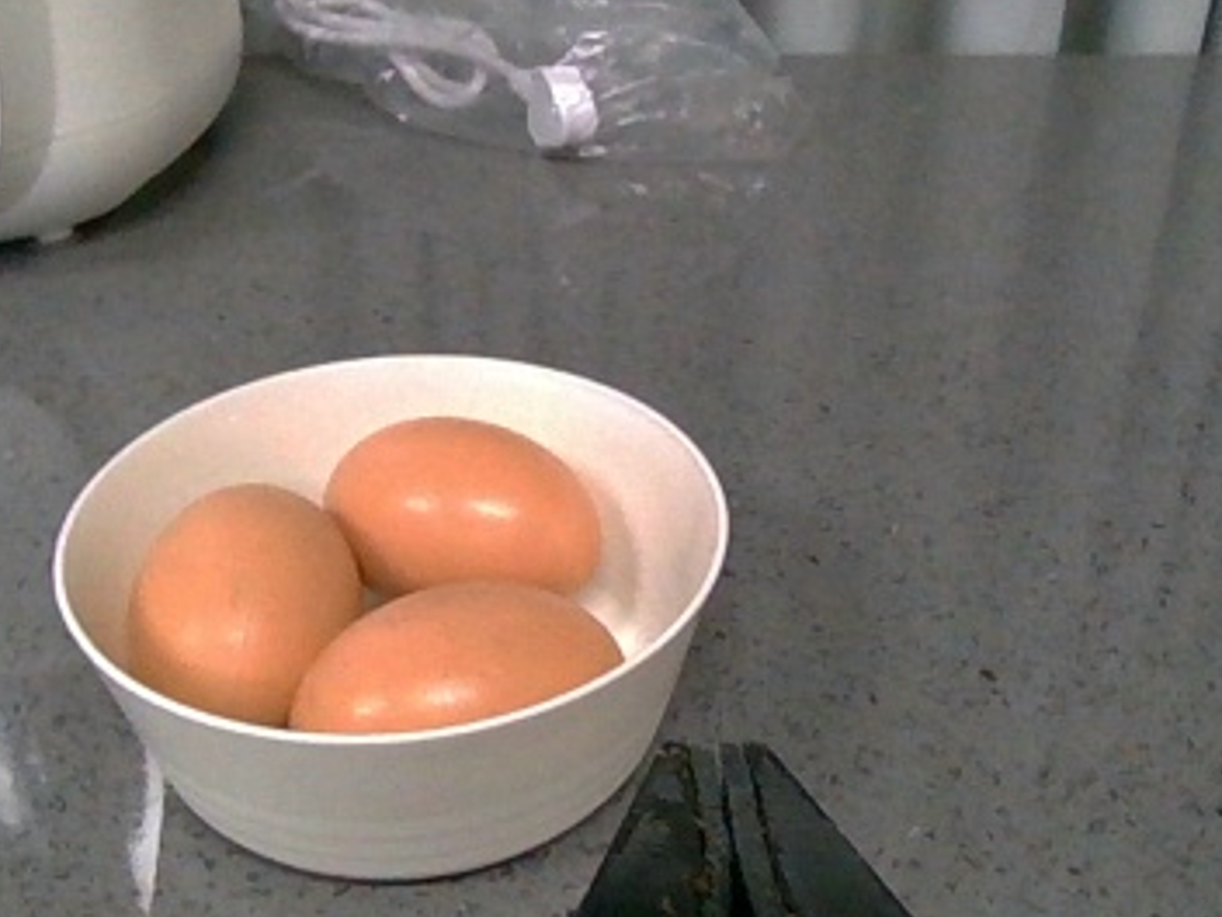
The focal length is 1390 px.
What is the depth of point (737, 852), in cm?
8.5
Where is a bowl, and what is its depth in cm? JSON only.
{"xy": [453, 800], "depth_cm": 21.0}
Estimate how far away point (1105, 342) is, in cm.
40.4
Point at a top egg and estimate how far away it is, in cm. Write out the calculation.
Position in the image: (446, 498)
Opposite edges: (328, 505), (595, 505)
Span in pixels = 595 - 328 = 267 px
Actual span: about 5.2 cm
Distance from the camera = focal length * actual span / span in pixels = 1390 * 5.2 / 267 = 27.1 cm
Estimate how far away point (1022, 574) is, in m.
0.307
